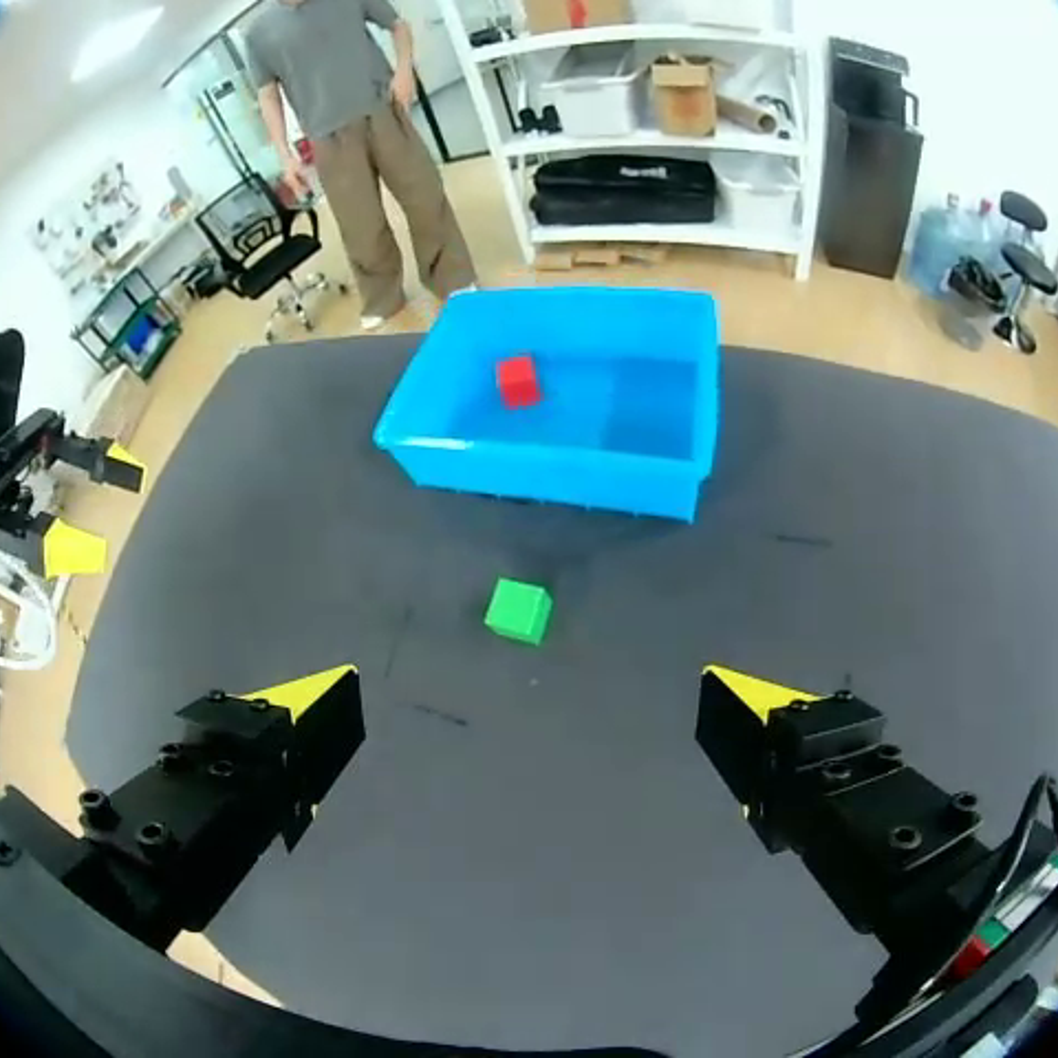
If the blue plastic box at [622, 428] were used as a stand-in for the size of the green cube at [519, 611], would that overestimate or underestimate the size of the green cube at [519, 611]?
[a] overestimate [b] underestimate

[a] overestimate

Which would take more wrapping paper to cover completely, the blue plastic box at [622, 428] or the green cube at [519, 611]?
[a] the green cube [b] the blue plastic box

[b] the blue plastic box

